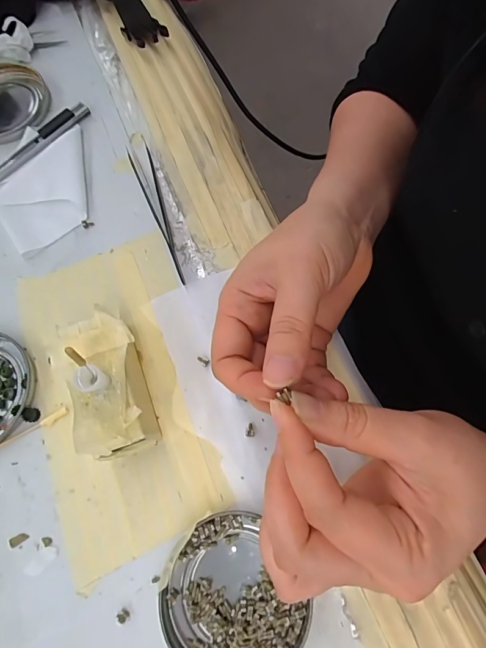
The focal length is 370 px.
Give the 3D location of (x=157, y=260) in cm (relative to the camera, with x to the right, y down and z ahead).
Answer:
(-6.2, -4.7, 27.2)

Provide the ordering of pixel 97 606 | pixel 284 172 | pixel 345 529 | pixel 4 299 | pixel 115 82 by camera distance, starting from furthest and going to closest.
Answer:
pixel 284 172
pixel 115 82
pixel 4 299
pixel 97 606
pixel 345 529

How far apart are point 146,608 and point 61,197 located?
0.28 meters

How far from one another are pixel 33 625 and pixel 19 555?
0.04 metres

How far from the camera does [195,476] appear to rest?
9.04 inches

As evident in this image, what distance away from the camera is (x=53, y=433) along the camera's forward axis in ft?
0.80

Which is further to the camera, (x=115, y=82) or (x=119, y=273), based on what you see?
(x=115, y=82)

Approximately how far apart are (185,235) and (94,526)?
0.20 meters

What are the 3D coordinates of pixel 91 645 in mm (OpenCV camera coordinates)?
(-82, 174, 213)

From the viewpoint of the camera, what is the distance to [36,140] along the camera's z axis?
303 millimetres

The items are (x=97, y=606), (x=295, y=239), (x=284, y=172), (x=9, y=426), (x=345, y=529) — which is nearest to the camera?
(x=345, y=529)

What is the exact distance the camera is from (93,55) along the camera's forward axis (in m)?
0.33

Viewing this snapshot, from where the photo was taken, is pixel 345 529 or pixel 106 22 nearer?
pixel 345 529

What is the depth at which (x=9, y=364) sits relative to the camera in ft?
0.85

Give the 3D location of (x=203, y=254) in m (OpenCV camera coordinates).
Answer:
(-0.028, -0.051, 0.269)

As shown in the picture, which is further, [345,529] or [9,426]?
[9,426]

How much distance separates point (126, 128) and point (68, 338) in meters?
0.19

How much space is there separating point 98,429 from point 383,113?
0.974 feet

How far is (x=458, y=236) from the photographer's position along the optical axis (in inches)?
7.87

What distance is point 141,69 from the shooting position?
0.31 m

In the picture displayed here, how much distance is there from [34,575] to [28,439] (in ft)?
0.25

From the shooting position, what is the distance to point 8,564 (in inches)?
8.96

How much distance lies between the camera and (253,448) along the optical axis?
230 mm
